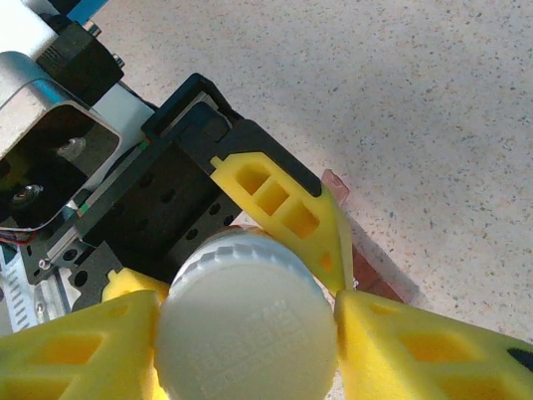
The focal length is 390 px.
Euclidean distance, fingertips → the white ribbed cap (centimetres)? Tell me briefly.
About 1.0 centimeters.
